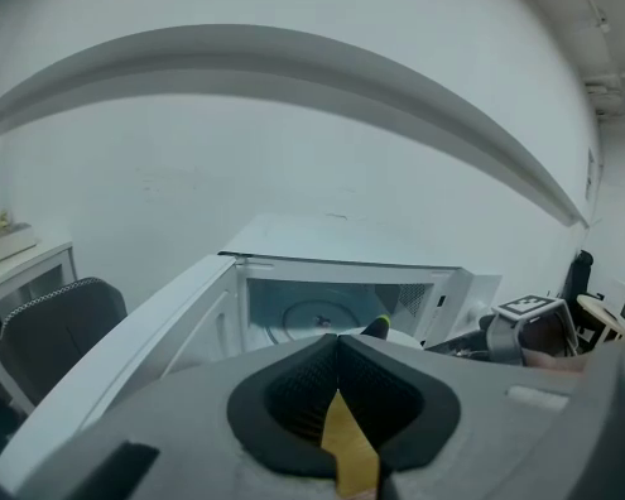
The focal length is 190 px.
How far away from the viewer does the point at (x=162, y=243) sit? Give it in centimeters. Leave out the unit.
Answer: 61.4
between the point at (x=251, y=378) and the point at (x=173, y=147) which is further from camera
Answer: point at (x=173, y=147)
What's the depth of the point at (x=498, y=153) in this frame? Give it in centimeters. Leave out the unit.
Answer: 63.4
